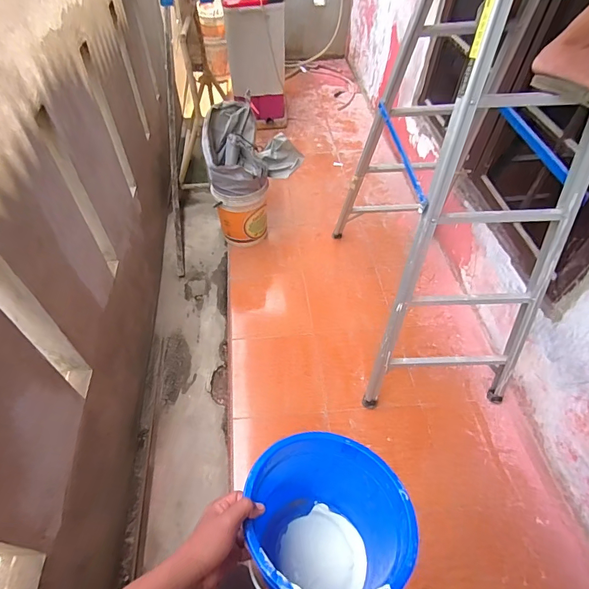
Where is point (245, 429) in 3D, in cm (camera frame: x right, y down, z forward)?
(-22.1, 59.7, 162.2)

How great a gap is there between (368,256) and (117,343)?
1.552 metres

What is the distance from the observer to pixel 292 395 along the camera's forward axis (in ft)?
5.629

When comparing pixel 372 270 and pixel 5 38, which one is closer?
pixel 5 38

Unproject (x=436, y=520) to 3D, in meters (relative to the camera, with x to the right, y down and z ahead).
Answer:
(0.515, 0.840, 1.413)

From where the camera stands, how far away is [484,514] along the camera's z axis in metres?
1.436

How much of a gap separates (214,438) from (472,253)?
5.277 feet

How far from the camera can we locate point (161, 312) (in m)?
2.071

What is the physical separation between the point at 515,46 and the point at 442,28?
779mm

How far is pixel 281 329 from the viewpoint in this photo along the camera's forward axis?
196.0cm

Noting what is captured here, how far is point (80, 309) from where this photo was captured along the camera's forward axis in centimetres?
118.2

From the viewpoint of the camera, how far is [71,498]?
100.2cm

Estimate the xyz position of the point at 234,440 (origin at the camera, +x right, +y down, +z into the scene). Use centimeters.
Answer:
(-26.4, 63.2, 158.2)

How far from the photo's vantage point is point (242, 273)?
227.0 centimetres

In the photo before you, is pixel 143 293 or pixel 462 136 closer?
pixel 462 136

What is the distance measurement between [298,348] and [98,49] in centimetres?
157.4

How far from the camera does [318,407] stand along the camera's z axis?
166.3 centimetres

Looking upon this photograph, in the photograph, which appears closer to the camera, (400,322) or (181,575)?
(181,575)

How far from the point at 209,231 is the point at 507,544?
2.189 meters

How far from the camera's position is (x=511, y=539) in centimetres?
139.3

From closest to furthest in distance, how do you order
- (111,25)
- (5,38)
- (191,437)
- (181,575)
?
(181,575) < (5,38) < (191,437) < (111,25)

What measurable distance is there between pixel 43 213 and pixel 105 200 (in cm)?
49.7

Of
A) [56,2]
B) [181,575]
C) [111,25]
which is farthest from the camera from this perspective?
[111,25]
